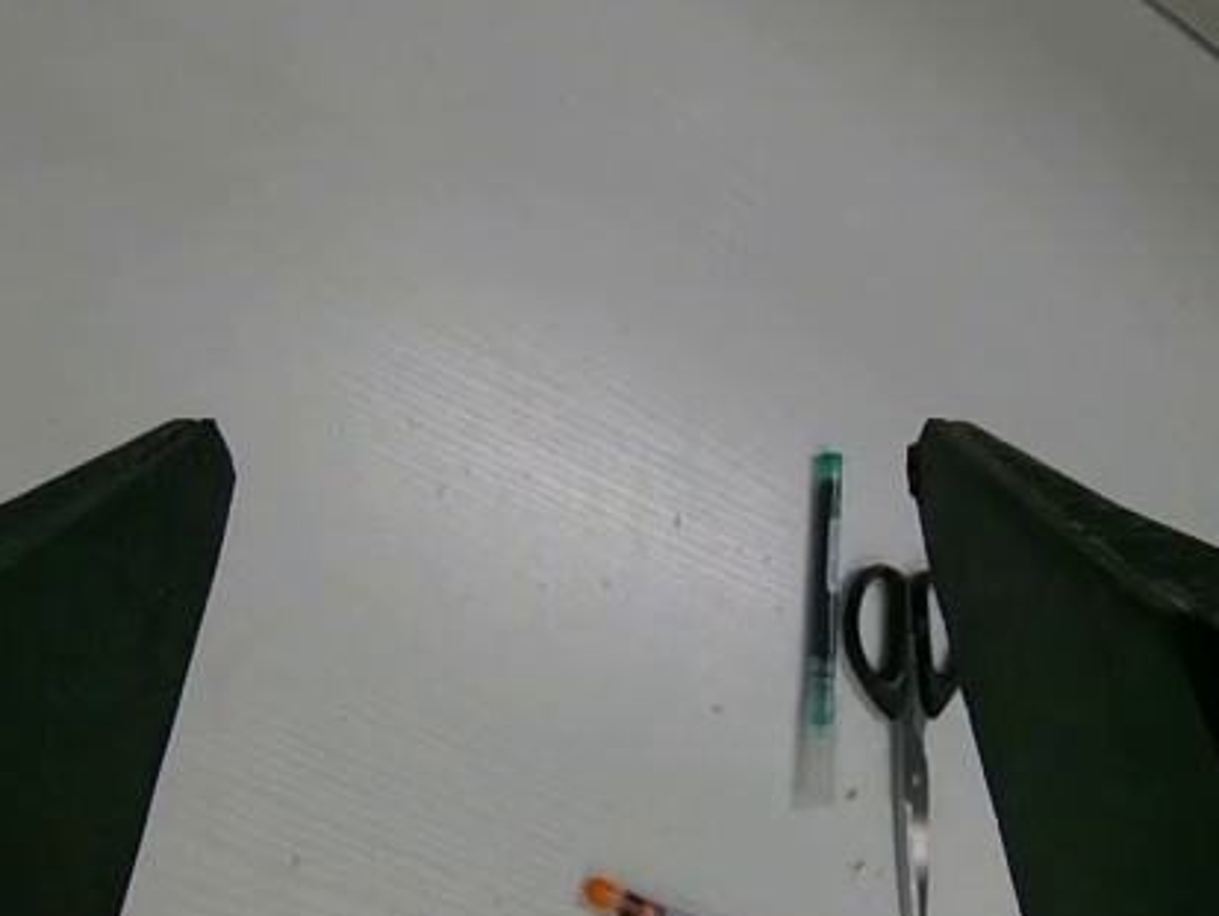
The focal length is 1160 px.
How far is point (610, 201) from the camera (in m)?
0.478
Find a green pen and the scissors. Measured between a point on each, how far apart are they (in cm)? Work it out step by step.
Green pen: at (814, 787), depth ≈ 45.2 cm
Scissors: at (905, 681), depth ≈ 47.8 cm
Offset in the image plane ≈ 5.4 cm
Depth offset = 47.8 - 45.2 = 2.6 cm
Straight-line distance = √(offset in the image plane² + depth offset²) = √(5.4² + 2.6²) = 6.0 cm
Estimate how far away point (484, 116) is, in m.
0.463
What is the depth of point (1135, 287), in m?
0.609
